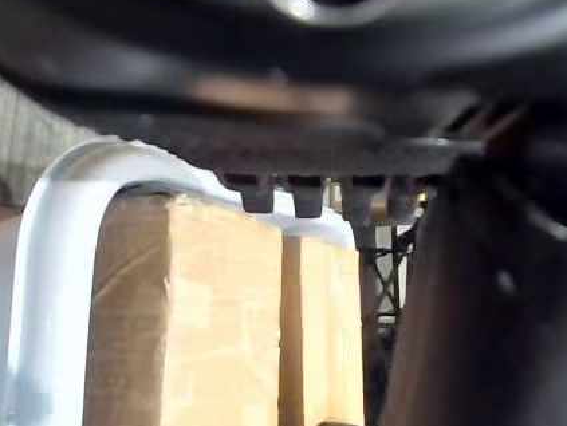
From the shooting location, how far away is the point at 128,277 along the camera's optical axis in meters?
0.247

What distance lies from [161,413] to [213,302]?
7.0cm

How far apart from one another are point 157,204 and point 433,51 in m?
0.220

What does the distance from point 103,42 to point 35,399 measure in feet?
0.702

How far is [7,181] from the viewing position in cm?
73.2

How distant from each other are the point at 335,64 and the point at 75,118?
4.0 centimetres

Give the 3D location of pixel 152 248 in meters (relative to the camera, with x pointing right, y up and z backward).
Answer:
(-0.076, -0.022, -0.246)

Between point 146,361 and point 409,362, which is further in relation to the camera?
point 146,361

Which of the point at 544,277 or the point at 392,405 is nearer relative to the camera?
the point at 544,277

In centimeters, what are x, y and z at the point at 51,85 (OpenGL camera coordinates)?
(-3.1, 1.7, -6.0)

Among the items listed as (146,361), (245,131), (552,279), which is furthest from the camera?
(146,361)

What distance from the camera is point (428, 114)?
0.180 ft

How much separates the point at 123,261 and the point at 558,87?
242 millimetres

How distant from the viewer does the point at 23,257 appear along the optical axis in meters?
0.216

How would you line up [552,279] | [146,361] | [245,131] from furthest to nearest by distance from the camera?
1. [146,361]
2. [245,131]
3. [552,279]

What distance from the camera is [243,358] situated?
0.288 meters

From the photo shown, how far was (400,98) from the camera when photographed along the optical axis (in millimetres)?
53

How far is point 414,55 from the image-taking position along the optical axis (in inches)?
1.94

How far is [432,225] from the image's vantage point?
2.27 inches

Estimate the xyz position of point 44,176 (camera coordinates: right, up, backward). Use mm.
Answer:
(-121, 18, -228)

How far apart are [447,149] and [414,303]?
0.025 metres

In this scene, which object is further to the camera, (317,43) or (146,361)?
(146,361)

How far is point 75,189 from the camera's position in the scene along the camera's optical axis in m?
0.228
